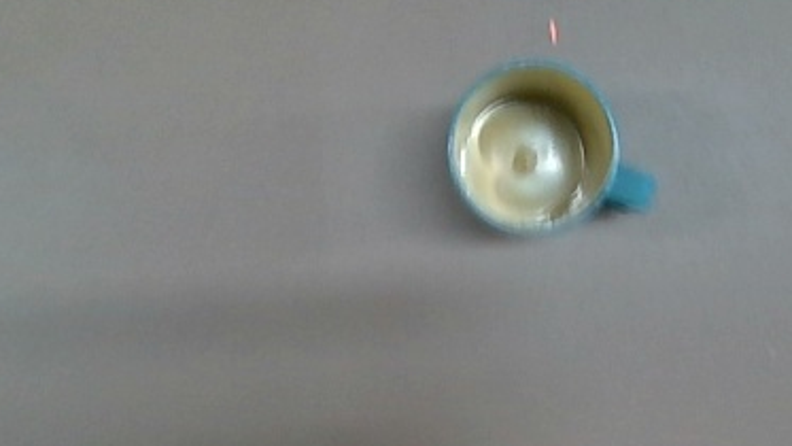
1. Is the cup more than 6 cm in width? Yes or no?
Yes.
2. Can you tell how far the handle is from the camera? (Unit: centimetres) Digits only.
47.0
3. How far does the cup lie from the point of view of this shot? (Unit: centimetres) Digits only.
48.8
